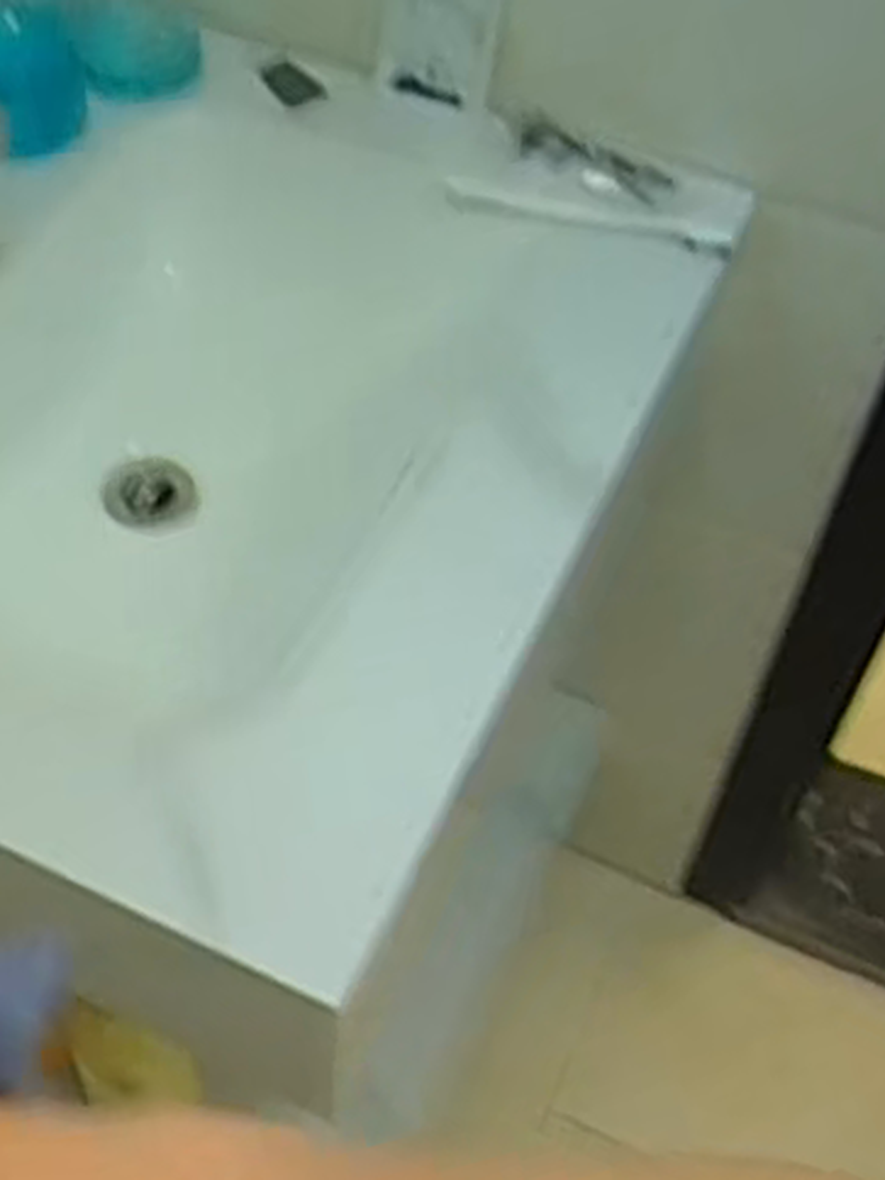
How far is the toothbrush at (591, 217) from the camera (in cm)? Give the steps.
Opposite edges: (444, 186), (737, 242)
Actual size across the line of sight ≈ 18.7 cm
Size in pixels = √((737 − 444)² + (242 − 186)²) = 298 px
Focal length ≈ 1480 px
Distance from the camera = focal length × actual size ÷ size in pixels = 1480 × 18.7 ÷ 298 = 92.9 cm
